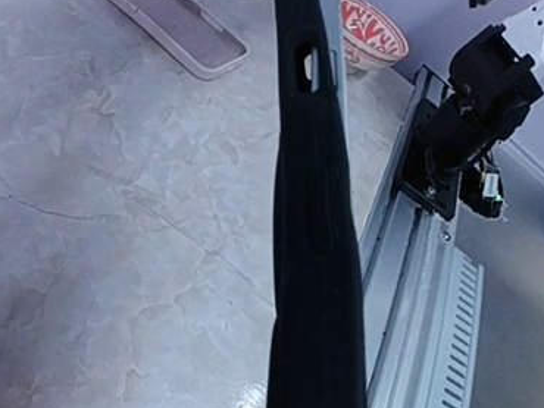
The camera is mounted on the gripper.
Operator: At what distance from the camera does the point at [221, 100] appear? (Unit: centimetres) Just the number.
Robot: 42.0
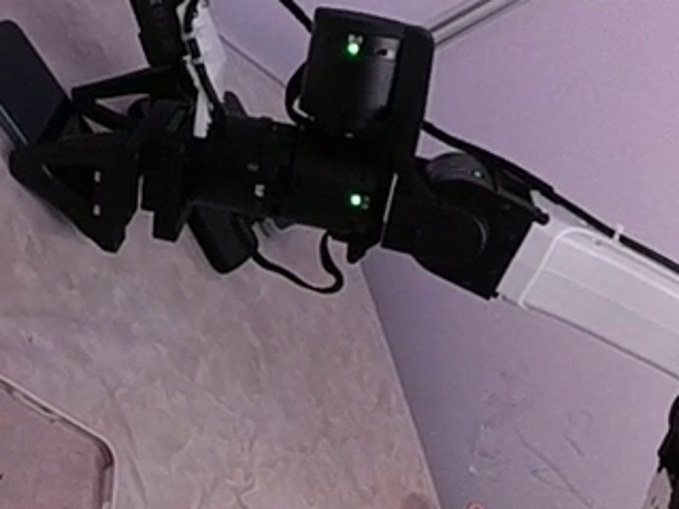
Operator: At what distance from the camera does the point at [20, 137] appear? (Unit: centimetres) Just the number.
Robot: 40.6
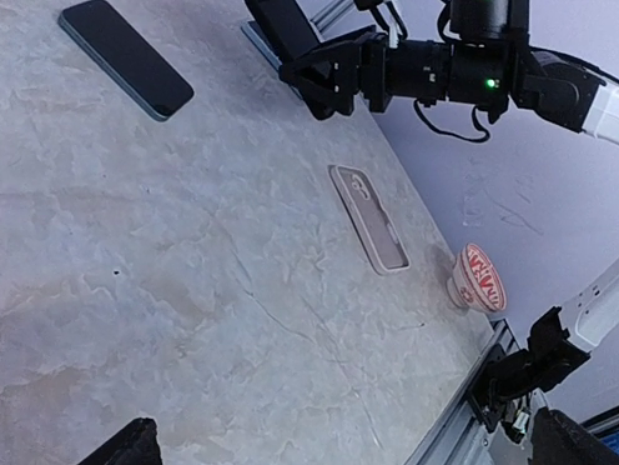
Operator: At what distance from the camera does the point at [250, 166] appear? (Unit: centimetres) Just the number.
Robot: 43.1
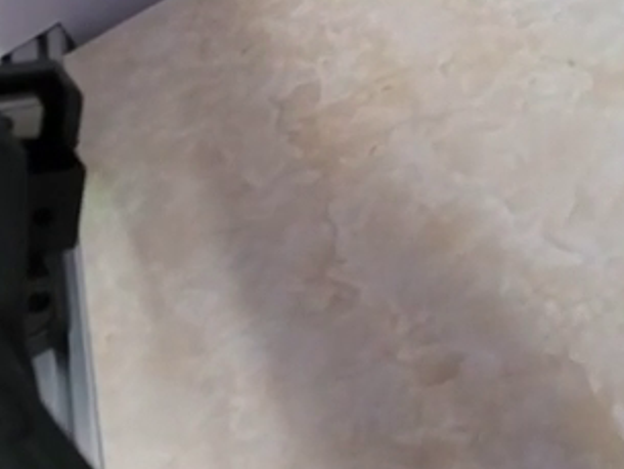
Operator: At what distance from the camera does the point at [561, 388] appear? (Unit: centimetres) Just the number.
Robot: 35.4
